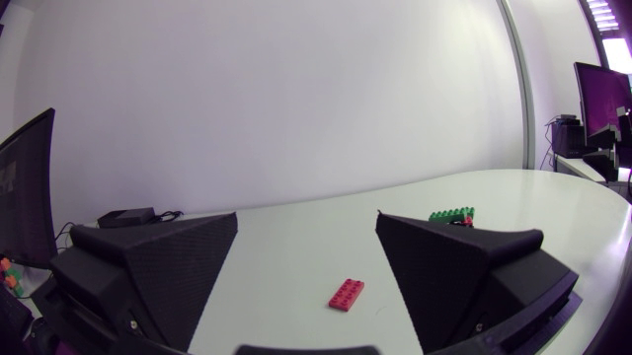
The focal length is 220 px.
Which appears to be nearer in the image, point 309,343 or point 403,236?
point 403,236

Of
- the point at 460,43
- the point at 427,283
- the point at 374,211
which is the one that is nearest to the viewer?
the point at 427,283

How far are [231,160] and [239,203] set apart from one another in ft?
0.536

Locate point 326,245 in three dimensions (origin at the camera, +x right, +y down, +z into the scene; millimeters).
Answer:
(46, 188, 474)

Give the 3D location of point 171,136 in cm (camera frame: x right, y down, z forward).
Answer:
(-50.8, -9.1, 73.9)

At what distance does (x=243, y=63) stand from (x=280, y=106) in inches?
8.41

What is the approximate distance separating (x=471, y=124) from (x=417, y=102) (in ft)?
1.142

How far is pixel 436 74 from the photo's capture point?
2.614 ft

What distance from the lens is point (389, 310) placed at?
0.249m

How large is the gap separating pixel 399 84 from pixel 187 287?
0.901m

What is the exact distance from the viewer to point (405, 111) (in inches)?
31.69

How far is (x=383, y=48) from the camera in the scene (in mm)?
762

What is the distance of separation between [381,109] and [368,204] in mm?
358

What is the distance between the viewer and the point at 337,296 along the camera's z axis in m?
0.290

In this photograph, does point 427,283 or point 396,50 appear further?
point 396,50

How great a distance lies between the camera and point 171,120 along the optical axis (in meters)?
0.731

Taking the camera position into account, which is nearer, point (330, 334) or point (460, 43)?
point (330, 334)

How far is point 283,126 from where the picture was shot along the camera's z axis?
30.48 inches

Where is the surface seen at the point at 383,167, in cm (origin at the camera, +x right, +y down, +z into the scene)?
(30.0, 2.5, 82.7)

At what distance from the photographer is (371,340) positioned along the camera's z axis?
0.201 m

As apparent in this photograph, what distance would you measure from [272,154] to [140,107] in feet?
1.915

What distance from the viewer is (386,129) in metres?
0.807

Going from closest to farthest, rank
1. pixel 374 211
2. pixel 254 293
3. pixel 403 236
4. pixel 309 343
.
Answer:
1. pixel 403 236
2. pixel 309 343
3. pixel 254 293
4. pixel 374 211
